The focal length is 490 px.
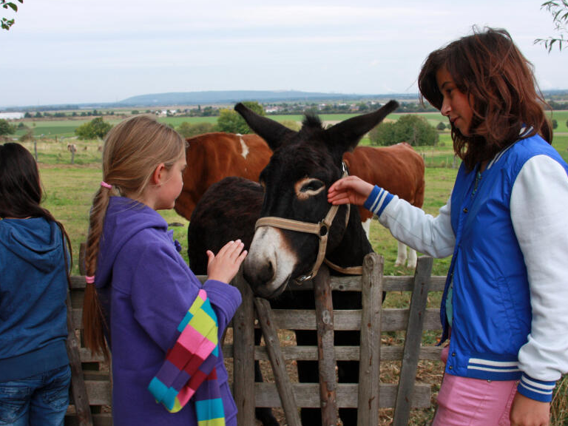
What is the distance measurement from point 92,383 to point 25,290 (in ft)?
2.95

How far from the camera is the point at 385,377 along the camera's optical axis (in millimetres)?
4884

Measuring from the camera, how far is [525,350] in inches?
64.6

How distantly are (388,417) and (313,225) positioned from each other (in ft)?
8.31

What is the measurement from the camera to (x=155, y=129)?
1.99 metres

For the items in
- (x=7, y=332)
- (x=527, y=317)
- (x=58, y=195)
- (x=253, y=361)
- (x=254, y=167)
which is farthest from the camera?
(x=58, y=195)

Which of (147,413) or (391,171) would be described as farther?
(391,171)

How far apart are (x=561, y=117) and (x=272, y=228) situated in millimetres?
76345

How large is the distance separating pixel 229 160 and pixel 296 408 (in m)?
5.85

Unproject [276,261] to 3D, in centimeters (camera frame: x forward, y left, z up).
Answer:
(241, 3, -24)

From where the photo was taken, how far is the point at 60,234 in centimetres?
260

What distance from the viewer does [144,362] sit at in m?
1.83

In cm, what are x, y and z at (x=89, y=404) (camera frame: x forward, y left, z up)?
(308, 123, -122)

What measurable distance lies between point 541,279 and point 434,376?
11.6 ft

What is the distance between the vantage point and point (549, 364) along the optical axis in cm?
159

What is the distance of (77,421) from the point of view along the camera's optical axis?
3.13 metres

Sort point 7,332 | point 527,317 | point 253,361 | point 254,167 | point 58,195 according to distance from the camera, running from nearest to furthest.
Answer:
point 527,317 → point 7,332 → point 253,361 → point 254,167 → point 58,195

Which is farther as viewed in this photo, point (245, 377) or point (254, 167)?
point (254, 167)

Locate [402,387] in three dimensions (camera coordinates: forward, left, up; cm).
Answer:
(302, -74, -108)

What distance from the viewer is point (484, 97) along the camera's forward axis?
5.89 ft

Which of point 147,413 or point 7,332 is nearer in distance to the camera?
point 147,413

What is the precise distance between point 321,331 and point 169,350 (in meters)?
1.34

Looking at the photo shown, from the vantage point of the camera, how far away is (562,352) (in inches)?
62.8
